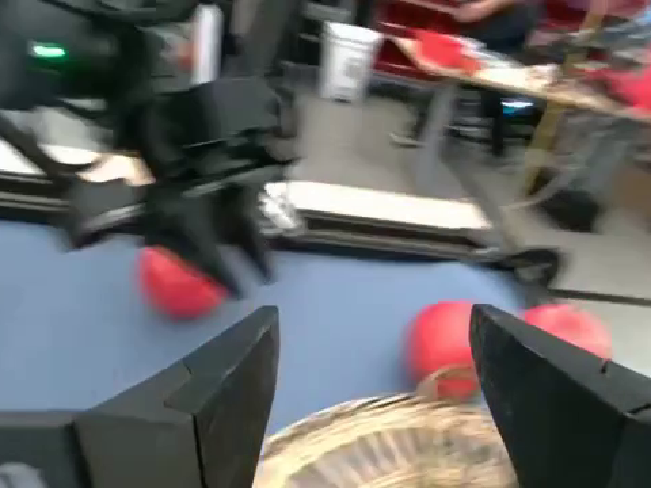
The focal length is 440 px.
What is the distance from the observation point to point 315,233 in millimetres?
529

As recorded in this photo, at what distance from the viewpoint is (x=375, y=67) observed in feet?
12.719

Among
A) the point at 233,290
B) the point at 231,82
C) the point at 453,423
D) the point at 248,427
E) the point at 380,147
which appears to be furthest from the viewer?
the point at 380,147

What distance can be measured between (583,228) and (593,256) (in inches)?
12.41

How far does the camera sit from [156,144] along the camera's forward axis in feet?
0.920

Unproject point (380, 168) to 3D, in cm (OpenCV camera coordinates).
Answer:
(36.0, -49.3, 288.6)

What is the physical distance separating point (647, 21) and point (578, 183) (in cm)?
185.3

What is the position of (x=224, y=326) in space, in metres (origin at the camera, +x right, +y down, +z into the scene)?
(-0.092, 0.075, 0.403)

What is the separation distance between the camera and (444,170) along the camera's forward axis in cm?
307.3

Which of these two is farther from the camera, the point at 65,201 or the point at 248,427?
the point at 65,201

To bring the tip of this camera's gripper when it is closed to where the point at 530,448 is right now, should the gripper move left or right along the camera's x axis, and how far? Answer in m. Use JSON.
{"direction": "right", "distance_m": 0.025}

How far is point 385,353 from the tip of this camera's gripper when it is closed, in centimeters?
32.1

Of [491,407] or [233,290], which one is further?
[233,290]

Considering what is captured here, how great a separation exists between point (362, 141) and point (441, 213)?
2.642 metres

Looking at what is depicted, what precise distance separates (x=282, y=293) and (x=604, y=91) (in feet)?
8.422

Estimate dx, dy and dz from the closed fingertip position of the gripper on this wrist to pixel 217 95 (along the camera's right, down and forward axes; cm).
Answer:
(-7.5, -10.6, 14.7)

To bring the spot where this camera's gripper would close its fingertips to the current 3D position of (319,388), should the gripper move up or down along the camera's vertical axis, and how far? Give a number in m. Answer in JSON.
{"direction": "down", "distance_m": 0.101}

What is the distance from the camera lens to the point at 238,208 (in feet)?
1.046

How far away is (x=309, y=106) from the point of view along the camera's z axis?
11.884 ft

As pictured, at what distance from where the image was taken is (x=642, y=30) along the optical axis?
11.537 feet

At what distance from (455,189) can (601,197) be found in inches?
49.95

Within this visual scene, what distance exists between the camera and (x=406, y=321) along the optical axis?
0.457m

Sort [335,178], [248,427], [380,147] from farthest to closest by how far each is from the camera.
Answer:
[380,147]
[335,178]
[248,427]

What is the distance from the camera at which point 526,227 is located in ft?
8.485

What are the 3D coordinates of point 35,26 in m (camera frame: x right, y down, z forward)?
(-0.145, -0.109, 0.221)

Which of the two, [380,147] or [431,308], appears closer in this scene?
[431,308]

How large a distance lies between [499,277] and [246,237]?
0.374 meters
